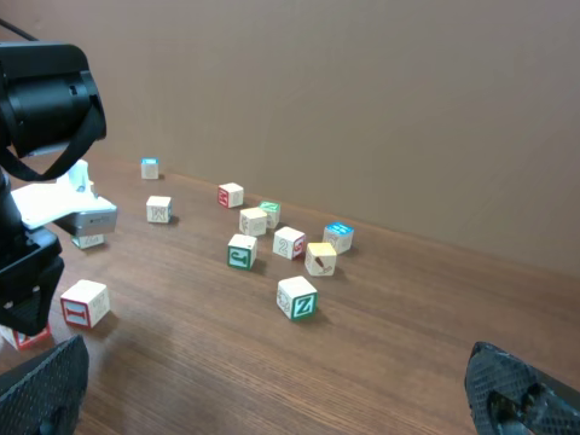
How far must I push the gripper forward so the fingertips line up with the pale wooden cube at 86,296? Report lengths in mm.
Approximately 219 mm

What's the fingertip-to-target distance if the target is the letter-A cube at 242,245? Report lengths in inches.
Approximately 14.9 in

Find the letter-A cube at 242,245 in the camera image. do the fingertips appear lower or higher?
Lower

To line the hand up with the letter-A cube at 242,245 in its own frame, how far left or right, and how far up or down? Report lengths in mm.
Left by 45 mm, then down by 156 mm

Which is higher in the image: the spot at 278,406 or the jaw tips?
The jaw tips

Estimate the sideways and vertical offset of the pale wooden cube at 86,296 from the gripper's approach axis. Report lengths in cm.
Left by 17.6 cm, then down by 14.3 cm

